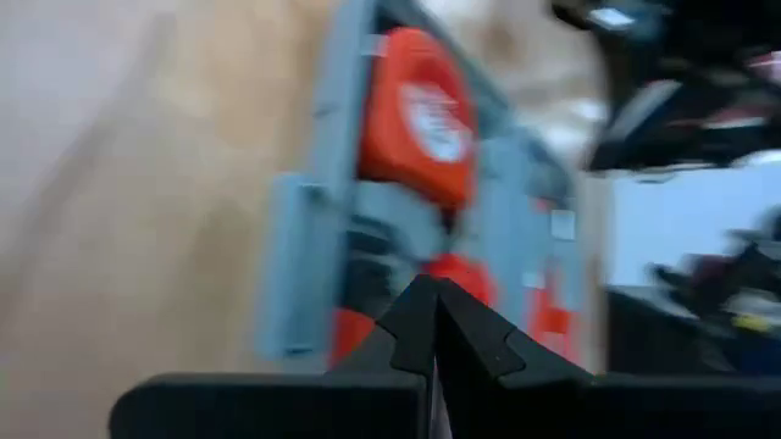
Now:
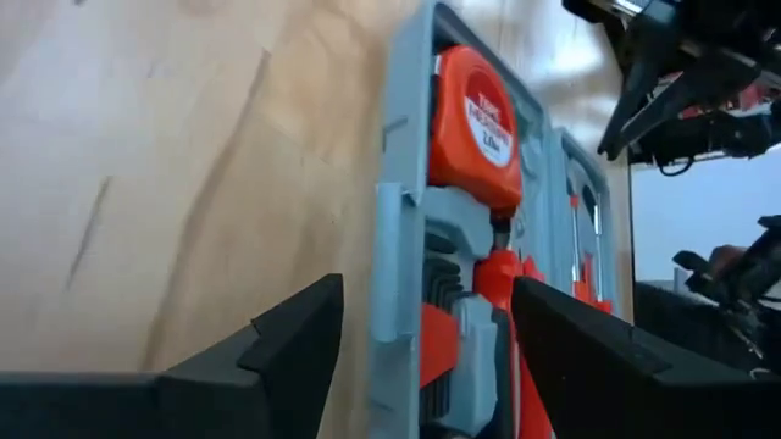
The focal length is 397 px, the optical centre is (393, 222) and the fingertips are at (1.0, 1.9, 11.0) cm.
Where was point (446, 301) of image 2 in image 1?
[370, 309]
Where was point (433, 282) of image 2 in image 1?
[354, 289]
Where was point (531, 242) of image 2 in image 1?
[488, 245]
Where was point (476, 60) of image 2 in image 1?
[428, 44]
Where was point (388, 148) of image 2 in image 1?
[315, 135]
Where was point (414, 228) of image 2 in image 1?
[320, 226]
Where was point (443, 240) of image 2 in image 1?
[377, 241]
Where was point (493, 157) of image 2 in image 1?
[441, 153]
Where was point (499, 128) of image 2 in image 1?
[454, 122]
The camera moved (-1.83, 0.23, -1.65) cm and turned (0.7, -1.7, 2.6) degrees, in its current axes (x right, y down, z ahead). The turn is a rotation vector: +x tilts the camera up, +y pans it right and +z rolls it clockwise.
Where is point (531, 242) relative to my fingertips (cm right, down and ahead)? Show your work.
Match in image 1: (488, 245)
Lens distortion: small
With the camera's turn undone = (488, 245) rotated by (-0.7, 1.7, -2.6) degrees = (502, 245)
Disparity in x = 502 − 531 = -29 px
Pixels from centre = 502 − 393 = 109 px
Depth = (focal length × move right − pixels from centre × move ahead) ÷ disparity = (397 × (-1.83) − 109 × (-1.65)) ÷ (-29) = (-726.51 − (-179.85)) ÷ (-29) = -546.66 ÷ (-29) = 18.9 cm
Right of the camera = (x − centre x) × depth ÷ focal length = (531 − 393) × 18.9 ÷ 397 = 6.6 cm
Down from the camera = (y − centre y) × depth ÷ focal length = (242 − 222) × 18.9 ÷ 397 = 1.0 cm
From the fingertips = (right, down, depth) − fingertips = (6.6, 1.0, 18.9) − (1.0, 1.9, 11.0) = (5.6, -0.9, 7.9) cm
Between the fingers? no
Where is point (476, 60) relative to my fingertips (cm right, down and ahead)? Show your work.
Match in image 1: (428, 44)
Lens distortion: small
With the camera's turn undone = (428, 44) rotated by (-0.7, 1.7, -2.6) degrees = (432, 48)
Disparity in x = 432 − 476 = -44 px
Pixels from centre = 432 − 393 = 39 px
Depth = (focal length × move right − pixels from centre × move ahead) ÷ disparity = (397 × (-1.83) − 39 × (-1.65)) ÷ (-44) = (-726.51 − (-64.35)) ÷ (-44) = -662.16 ÷ (-44) = 15.0 cm
Right of the camera = (x − centre x) × depth ÷ focal length = (476 − 393) × 15.0 ÷ 397 = 3.1 cm
Down from the camera = (y − centre y) × depth ÷ focal length = (60 − 222) × 15.0 ÷ 397 = -6.1 cm
From the fingertips = (right, down, depth) − fingertips = (3.1, -6.1, 15.0) − (1.0, 1.9, 11.0) = (2.1, -8.0, 4.0) cm
Between the fingers? no
